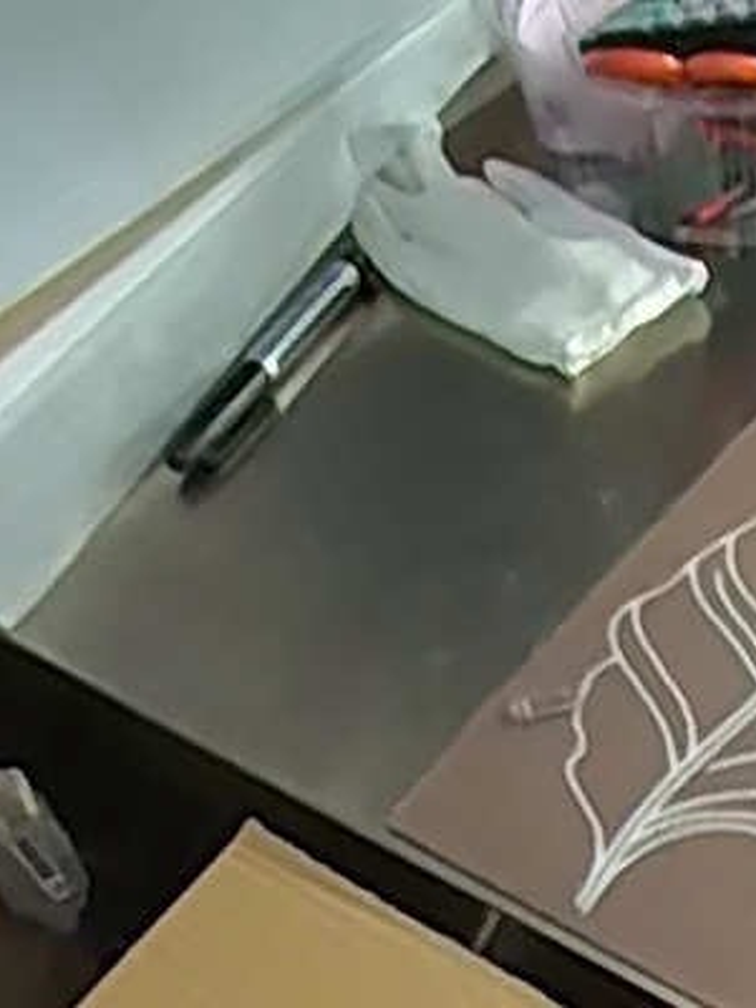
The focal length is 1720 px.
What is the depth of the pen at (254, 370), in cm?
67.6
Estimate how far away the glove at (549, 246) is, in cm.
72.1
